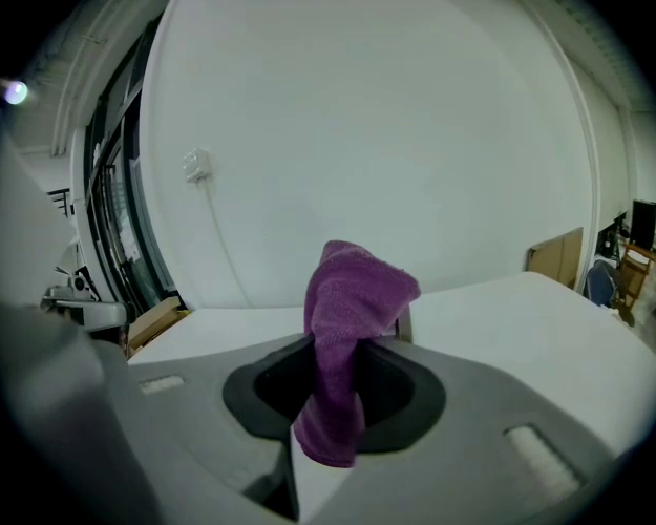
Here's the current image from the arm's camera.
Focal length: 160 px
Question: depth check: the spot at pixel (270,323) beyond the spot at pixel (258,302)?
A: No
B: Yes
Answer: A: No

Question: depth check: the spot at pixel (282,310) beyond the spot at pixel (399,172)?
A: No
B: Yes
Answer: B: Yes

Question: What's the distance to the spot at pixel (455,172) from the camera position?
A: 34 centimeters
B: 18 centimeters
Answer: A: 34 centimeters

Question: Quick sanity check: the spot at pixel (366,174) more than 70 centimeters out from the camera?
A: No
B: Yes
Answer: A: No

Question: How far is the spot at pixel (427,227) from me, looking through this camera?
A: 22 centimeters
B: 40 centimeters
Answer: B: 40 centimeters

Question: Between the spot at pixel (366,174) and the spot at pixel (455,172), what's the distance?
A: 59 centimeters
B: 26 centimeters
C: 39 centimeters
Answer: B: 26 centimeters

